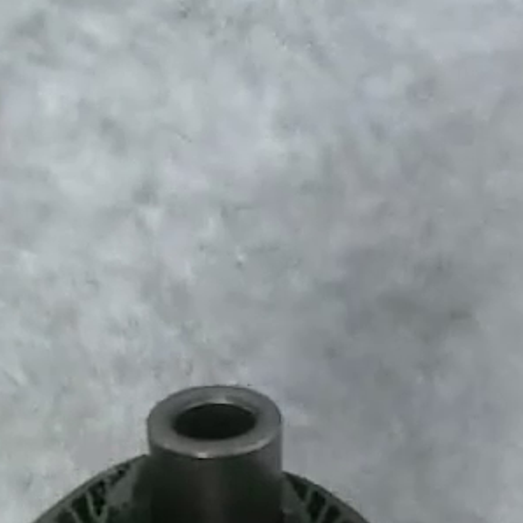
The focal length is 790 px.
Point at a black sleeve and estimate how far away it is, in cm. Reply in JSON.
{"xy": [214, 518], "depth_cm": 11.8}
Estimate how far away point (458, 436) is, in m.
0.253
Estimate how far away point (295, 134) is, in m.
0.269
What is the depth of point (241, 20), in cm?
27.5
